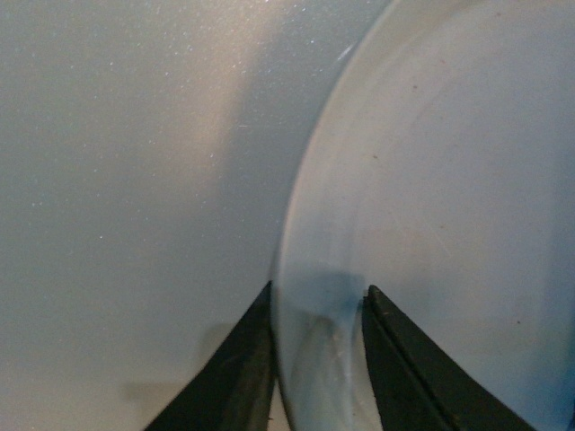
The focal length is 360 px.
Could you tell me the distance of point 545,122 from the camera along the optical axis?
102 mm

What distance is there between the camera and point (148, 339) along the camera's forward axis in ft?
0.358

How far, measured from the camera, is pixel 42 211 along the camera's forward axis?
102 millimetres

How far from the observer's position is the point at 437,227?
0.333 ft

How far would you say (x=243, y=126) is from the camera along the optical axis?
102 mm

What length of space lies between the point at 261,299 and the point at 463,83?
8.0cm

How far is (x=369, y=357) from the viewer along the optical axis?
89 millimetres

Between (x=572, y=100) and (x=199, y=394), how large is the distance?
12.3cm

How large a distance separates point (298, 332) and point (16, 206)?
8.7 cm

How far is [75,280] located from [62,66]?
0.198 feet

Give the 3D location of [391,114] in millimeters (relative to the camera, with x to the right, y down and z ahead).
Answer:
(28, -29, 98)

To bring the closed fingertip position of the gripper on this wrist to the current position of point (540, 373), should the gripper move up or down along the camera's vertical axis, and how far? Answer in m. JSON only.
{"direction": "down", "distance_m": 0.026}

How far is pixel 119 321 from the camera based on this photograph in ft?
0.354

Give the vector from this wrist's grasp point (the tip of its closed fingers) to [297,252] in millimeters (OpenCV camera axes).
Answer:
(-6, -13, -4)

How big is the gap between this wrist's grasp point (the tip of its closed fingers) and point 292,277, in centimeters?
1.1

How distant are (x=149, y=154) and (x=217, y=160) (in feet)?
0.064

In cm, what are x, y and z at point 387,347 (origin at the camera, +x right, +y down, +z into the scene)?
(2.2, 2.8, 7.9)

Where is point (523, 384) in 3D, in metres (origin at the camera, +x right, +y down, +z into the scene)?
(0.072, 0.050, 0.109)

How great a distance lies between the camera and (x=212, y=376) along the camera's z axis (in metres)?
0.066

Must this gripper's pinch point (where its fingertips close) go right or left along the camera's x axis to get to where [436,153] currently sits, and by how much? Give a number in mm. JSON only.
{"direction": "right", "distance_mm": 33}

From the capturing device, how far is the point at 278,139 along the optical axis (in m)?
0.101
